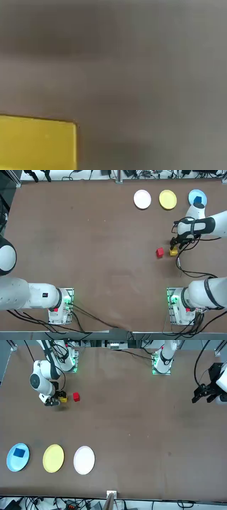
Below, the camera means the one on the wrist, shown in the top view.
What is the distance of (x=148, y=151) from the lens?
8.04 inches

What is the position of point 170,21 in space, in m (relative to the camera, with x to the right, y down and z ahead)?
(0.028, -0.032, 0.173)

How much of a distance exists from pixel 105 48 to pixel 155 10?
31 millimetres

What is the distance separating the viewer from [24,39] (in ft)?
0.549

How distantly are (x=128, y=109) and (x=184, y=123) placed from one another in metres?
0.034

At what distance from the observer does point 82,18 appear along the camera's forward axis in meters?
0.167

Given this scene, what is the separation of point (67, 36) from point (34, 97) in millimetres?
40

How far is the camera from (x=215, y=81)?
7.49 inches

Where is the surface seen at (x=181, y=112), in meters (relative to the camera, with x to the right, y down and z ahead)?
(0.038, 0.016, 0.196)

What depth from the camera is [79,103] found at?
0.186 m

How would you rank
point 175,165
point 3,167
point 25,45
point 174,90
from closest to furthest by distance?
point 3,167 → point 25,45 → point 174,90 → point 175,165

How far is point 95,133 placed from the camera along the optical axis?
0.640 ft

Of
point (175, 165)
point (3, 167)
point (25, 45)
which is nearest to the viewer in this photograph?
point (3, 167)

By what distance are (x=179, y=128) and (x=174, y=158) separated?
0.021 meters

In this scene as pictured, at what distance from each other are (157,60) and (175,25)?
2.0cm

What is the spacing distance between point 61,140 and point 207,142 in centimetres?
9.0

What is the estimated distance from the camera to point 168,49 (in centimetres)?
17.9

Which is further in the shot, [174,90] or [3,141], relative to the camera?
[174,90]

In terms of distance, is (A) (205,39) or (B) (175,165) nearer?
(A) (205,39)

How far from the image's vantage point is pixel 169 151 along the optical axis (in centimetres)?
20.6

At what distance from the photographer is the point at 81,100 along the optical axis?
0.185 meters

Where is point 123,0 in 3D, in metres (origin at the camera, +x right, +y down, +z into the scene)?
(0.005, -0.042, 0.166)

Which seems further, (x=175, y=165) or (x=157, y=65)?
(x=175, y=165)
